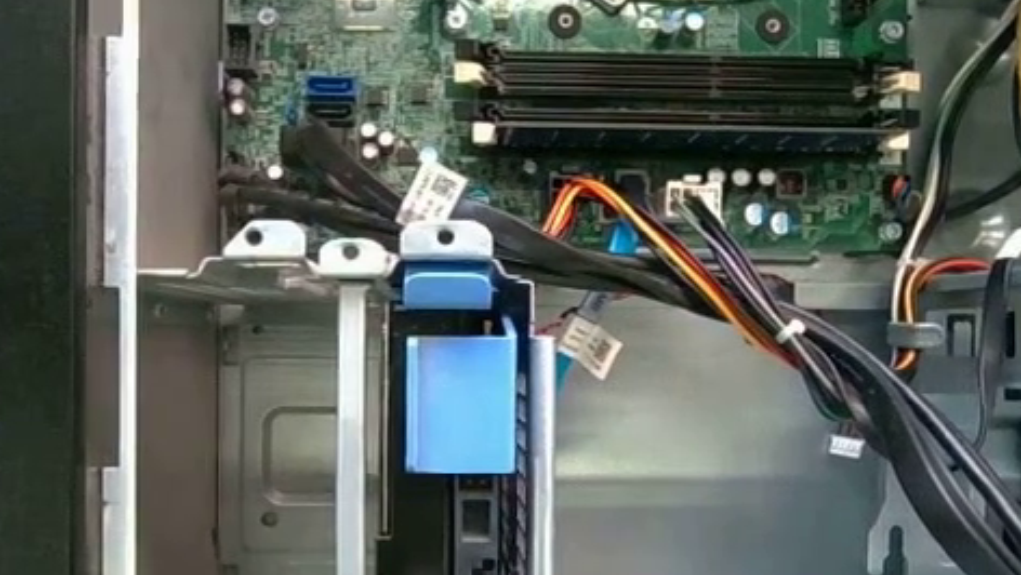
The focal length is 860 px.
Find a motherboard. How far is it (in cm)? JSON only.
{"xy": [656, 5], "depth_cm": 30.6}
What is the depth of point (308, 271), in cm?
17.2
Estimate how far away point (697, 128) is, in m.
0.28
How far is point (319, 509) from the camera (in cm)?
31.8
